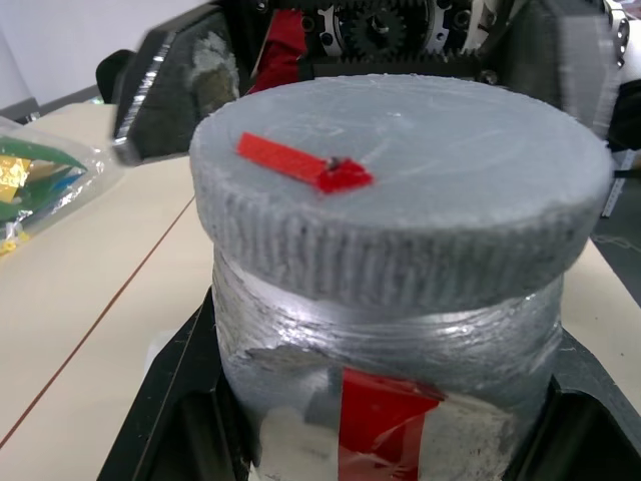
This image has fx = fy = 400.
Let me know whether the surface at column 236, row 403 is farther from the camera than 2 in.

Yes

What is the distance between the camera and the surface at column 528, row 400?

5.7 cm

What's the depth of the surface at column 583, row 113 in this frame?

6.2 cm

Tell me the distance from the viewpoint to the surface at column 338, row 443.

5.6 cm

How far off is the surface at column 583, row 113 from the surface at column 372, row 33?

7.0 cm

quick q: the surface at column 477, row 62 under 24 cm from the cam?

Yes

